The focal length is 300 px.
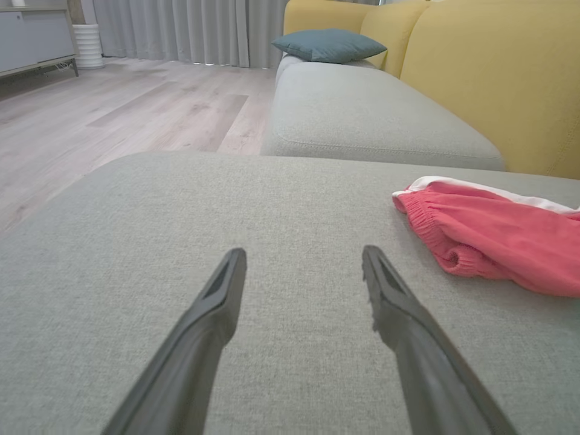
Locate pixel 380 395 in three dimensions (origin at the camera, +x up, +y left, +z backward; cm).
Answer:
(-10.7, -5.4, -16.8)

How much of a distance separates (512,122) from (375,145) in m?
0.37

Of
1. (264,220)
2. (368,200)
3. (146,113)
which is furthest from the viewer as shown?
(146,113)

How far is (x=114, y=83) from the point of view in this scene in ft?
7.72

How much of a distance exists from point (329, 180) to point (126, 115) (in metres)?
1.76

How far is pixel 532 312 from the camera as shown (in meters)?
0.21

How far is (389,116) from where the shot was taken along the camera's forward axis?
2.328ft

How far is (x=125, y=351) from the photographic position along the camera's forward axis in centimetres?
18.5

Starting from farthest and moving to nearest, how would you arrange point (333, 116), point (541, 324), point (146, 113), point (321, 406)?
point (146, 113) > point (333, 116) > point (541, 324) > point (321, 406)

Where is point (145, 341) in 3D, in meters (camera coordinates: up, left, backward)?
(-0.081, 0.094, -0.190)

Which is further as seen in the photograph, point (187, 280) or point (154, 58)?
point (154, 58)

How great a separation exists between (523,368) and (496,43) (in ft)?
3.01

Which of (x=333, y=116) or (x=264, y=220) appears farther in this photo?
(x=333, y=116)

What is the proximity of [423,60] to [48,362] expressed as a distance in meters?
1.47

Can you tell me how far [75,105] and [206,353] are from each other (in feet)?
7.51

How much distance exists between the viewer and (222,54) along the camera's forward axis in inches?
133.84

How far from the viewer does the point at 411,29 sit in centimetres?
143.3

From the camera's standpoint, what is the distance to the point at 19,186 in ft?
3.40

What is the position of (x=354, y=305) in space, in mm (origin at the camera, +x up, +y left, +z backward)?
(-66, -48, -215)

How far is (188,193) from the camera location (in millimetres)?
341

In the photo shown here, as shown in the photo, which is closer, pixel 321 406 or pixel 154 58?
pixel 321 406

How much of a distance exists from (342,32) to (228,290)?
194.2 cm

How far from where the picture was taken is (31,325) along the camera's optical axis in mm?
200
